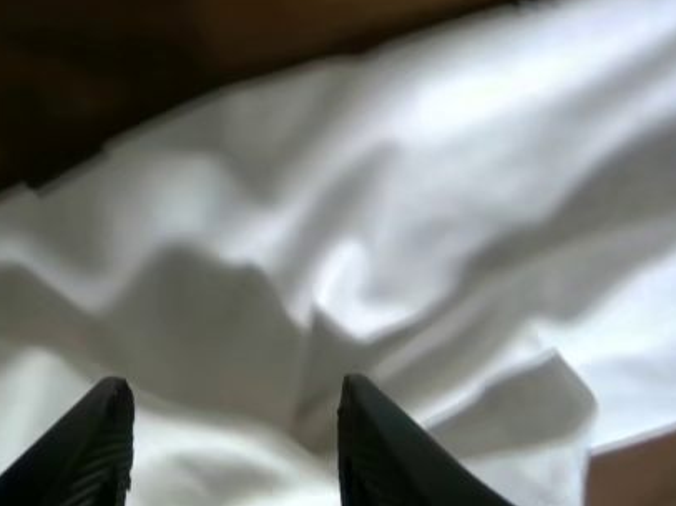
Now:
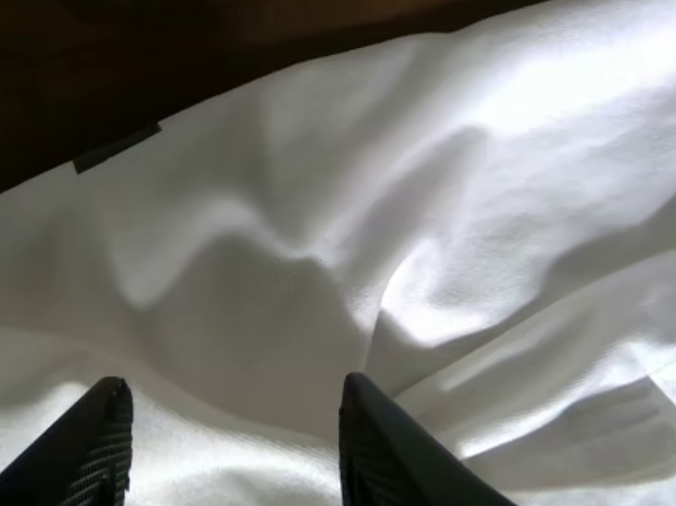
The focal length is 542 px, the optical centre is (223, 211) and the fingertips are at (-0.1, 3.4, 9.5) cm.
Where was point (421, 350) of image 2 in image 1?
[356, 343]
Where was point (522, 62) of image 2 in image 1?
[423, 82]
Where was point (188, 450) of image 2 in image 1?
[141, 440]
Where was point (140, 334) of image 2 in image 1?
[97, 334]
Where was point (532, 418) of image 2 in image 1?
[456, 395]
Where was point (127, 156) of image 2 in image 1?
[79, 180]
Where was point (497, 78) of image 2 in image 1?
[403, 97]
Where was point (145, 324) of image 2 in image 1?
[100, 329]
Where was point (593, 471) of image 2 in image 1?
[510, 441]
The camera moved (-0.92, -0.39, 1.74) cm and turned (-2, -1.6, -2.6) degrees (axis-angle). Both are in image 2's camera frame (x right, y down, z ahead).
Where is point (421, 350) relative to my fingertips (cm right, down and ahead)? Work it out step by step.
Same point in image 1: (356, 343)
Lens distortion: small
With the camera's turn undone = (356, 343) rotated by (2, 1.6, 2.6) degrees = (365, 330)
Disparity in x = 365 − 421 = -56 px
Pixels from centre = 365 − 223 = 142 px
Depth = (focal length × move right − pixels from centre × move ahead) / disparity = (542 × (-0.92) − 142 × 1.74) / (-56) = (-498.64 − 247.08) / (-56) = -745.72 / (-56) = 13.3 cm
Right of the camera = (x − centre x) × depth / focal length = (421 − 223) × 13.3 / 542 = 4.9 cm
Down from the camera = (y − centre y) × depth / focal length = (350 − 211) × 13.3 / 542 = 3.4 cm
From the fingertips = (right, down, depth) − fingertips = (4.9, 3.4, 13.3) − (-0.1, 3.4, 9.5) = (5.0, 0.0, 3.8) cm
Between the fingers? no
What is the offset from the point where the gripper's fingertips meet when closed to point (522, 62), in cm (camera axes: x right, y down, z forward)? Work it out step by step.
Same point in image 1: (423, 82)
Lens distortion: small
With the camera's turn undone = (423, 82) rotated by (2, 1.6, 2.6) degrees = (448, 70)
Disparity in x = 448 − 522 = -74 px
Pixels from centre = 448 − 223 = 225 px
Depth = (focal length × move right − pixels from centre × move ahead) / disparity = (542 × (-0.92) − 225 × 1.74) / (-74) = (-498.64 − 391.5) / (-74) = -890.14 / (-74) = 12.0 cm
Right of the camera = (x − centre x) × depth / focal length = (522 − 223) × 12.0 / 542 = 6.6 cm
Down from the camera = (y − centre y) × depth / focal length = (62 − 211) × 12.0 / 542 = -3.3 cm
From the fingertips = (right, down, depth) − fingertips = (6.6, -3.3, 12.0) − (-0.1, 3.4, 9.5) = (6.7, -6.7, 2.5) cm
Between the fingers? no
